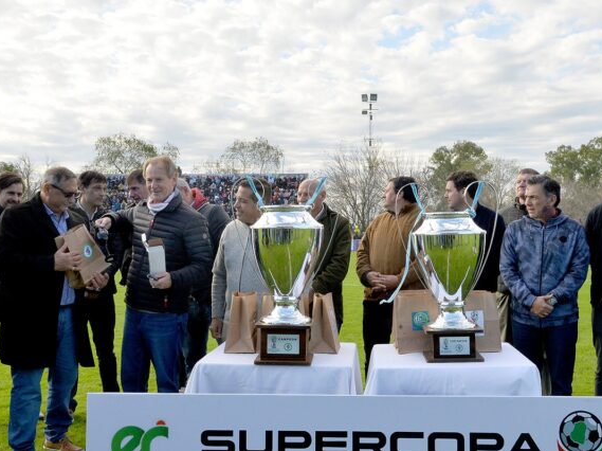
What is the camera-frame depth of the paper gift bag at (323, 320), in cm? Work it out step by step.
Edges: (323, 294), (325, 353)
Real span parallel to the image plane ~ 24.7 cm
Span in pixels = sqrt((325 - 323)**2 + (353 - 294)**2) = 59 px
Focal length ~ 660 px
Distance = focal length * real span / span in pixels = 660 * 24.7 / 59 = 276.3 cm
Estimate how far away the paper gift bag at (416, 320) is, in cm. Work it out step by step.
Edges: (415, 289), (415, 352)
Real span parallel to the image plane ~ 26.0 cm
Span in pixels = 352 - 289 = 63 px
Distance = focal length * real span / span in pixels = 660 * 26.0 / 63 = 272.4 cm
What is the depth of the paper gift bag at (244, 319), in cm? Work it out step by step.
Edges: (244, 293), (239, 353)
Real span parallel to the image plane ~ 25.9 cm
Span in pixels = sqrt((244 - 239)**2 + (353 - 293)**2) = 60 px
Distance = focal length * real span / span in pixels = 660 * 25.9 / 60 = 284.9 cm
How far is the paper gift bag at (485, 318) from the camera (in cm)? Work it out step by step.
Edges: (481, 290), (485, 353)
Real span parallel to the image plane ~ 25.9 cm
Span in pixels = sqrt((485 - 481)**2 + (353 - 290)**2) = 63 px
Distance = focal length * real span / span in pixels = 660 * 25.9 / 63 = 271.3 cm
